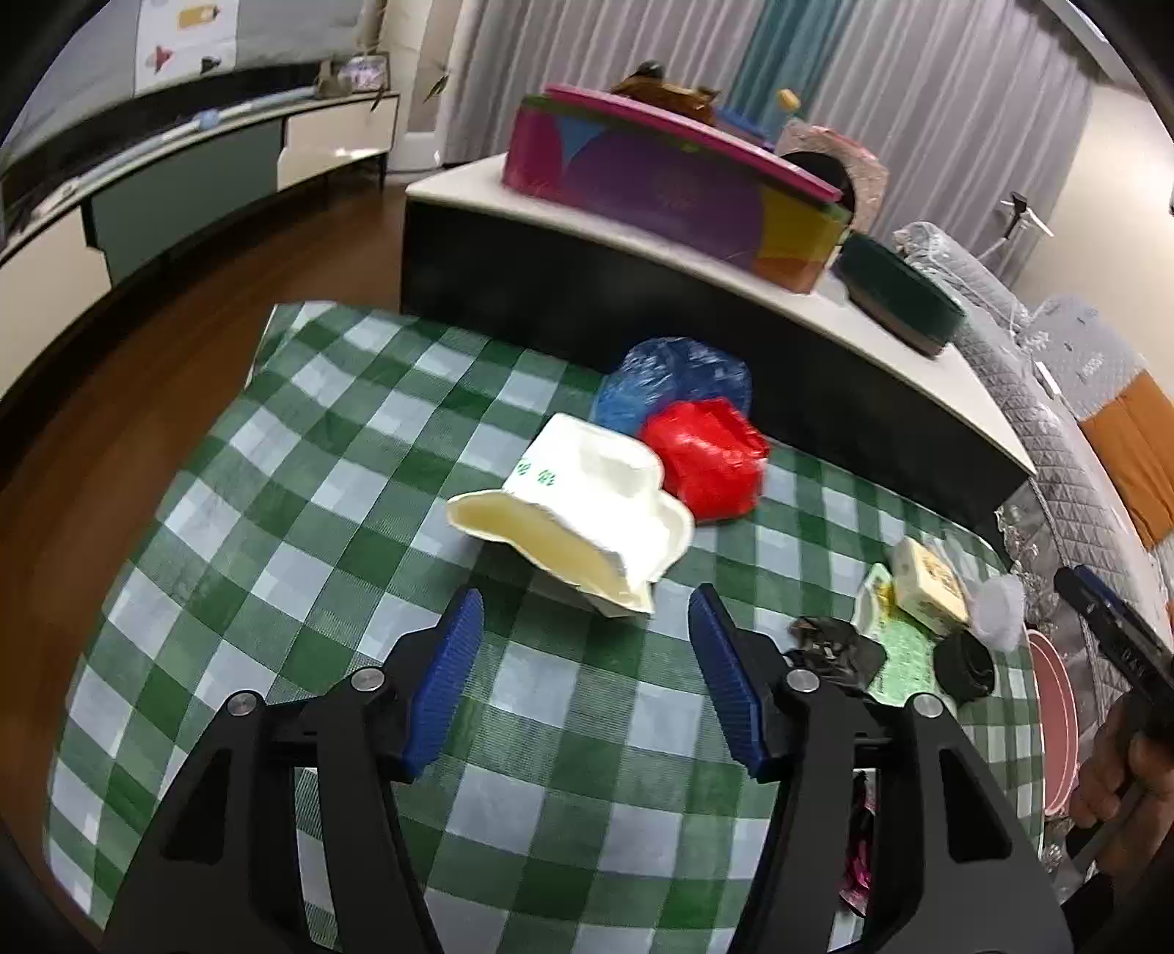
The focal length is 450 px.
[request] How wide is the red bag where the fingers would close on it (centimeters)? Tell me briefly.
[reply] Probably around 7.6 cm.
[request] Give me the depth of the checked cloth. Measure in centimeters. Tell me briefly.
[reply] About 14.2 cm.
